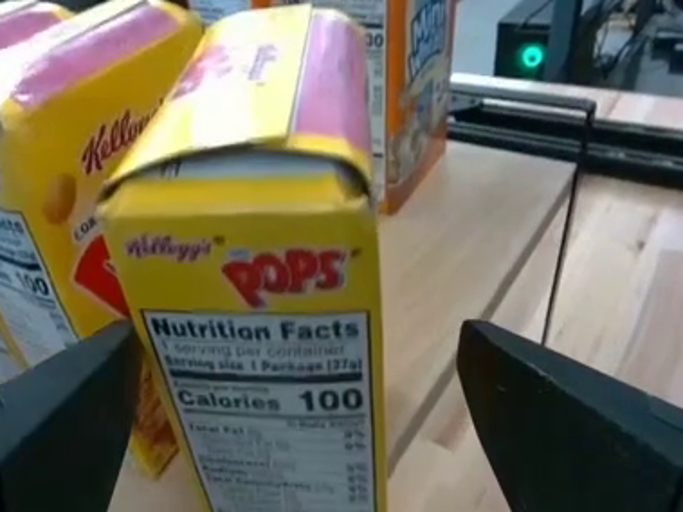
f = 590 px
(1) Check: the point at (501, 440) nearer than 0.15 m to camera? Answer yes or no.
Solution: Yes.
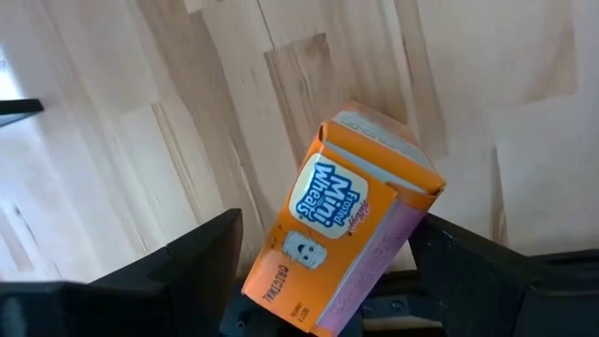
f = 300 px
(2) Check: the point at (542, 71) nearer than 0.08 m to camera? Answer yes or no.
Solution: No.
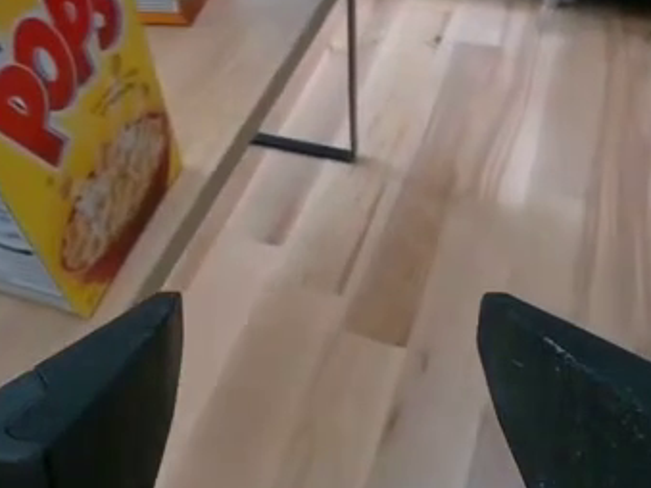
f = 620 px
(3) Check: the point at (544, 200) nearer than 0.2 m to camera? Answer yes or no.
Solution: No.
